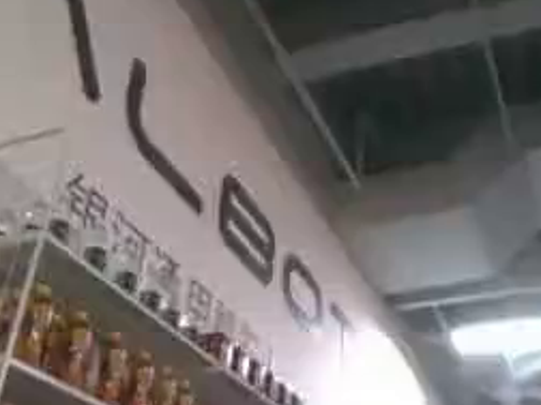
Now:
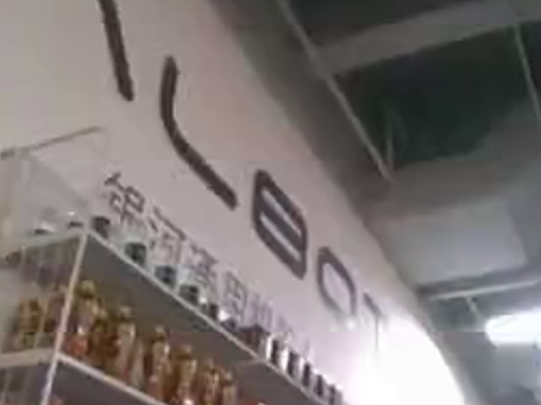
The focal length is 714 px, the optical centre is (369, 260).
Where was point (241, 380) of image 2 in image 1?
[199, 387]
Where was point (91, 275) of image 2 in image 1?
[47, 279]
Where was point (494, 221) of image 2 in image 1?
[463, 232]
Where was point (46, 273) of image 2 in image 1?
[0, 275]
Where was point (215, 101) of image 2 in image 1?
[184, 105]
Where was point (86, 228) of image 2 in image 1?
[44, 231]
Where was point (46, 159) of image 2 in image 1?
[5, 160]
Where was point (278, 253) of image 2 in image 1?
[243, 259]
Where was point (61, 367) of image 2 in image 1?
[12, 372]
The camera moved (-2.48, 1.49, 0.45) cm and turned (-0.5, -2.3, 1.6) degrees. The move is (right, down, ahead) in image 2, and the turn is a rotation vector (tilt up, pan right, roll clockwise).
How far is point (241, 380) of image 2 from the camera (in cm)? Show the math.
In image 1: (199, 387)
Lens distortion: small
Corrected for the turn = (199, 387) rotated by (0.5, 2.3, -1.6) degrees = (233, 384)
Parallax in x = 233 - 241 = -8 px, too small to triangulate
Depth by eye ≈ 254.0 cm
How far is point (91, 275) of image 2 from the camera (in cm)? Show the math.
In image 1: (47, 279)
Lens distortion: small
Corrected for the turn = (47, 279) rotated by (0.5, 2.3, -1.6) degrees = (82, 281)
Parallax in x = 82 - 91 = -9 px, too small to triangulate
Depth by eye ≈ 187.1 cm
